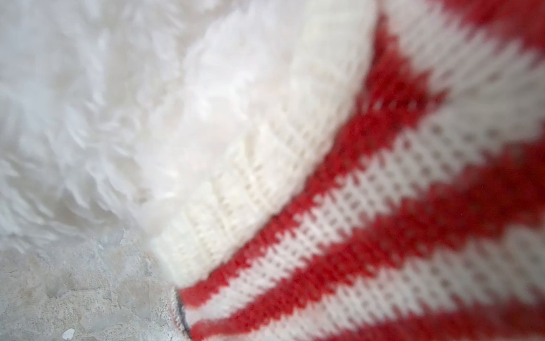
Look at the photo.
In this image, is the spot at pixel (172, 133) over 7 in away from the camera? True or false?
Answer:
False.
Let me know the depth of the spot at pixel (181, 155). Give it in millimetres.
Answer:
About 79 mm from the camera.
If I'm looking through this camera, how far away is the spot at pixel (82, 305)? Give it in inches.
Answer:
Its depth is about 7.2 in.
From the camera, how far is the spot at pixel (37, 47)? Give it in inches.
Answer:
Maybe 3.1 in.
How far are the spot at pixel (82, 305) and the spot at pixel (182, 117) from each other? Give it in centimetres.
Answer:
Close to 18.0 cm.
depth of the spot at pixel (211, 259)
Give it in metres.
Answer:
Close to 0.075 m.
